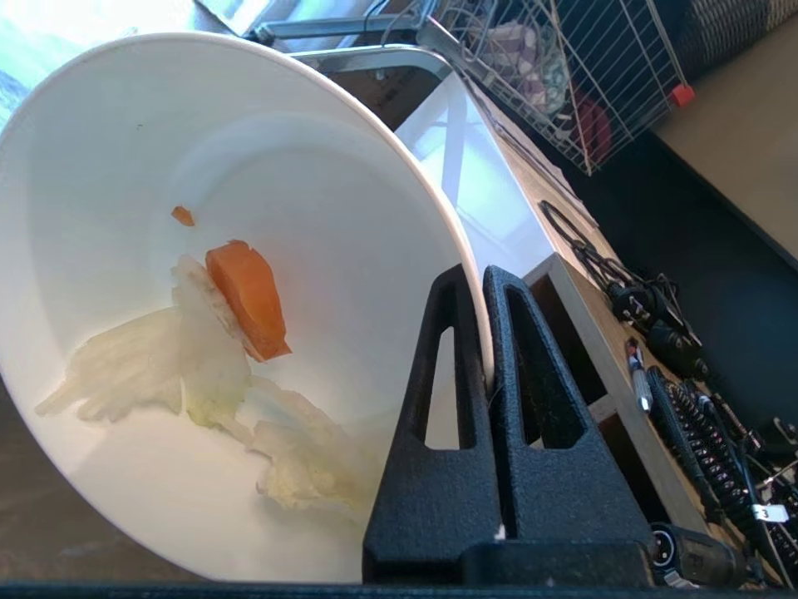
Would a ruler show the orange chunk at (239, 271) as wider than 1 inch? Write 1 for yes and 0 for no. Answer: 0
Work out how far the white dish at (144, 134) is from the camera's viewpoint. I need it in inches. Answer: 5
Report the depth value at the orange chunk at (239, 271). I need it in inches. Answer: 6
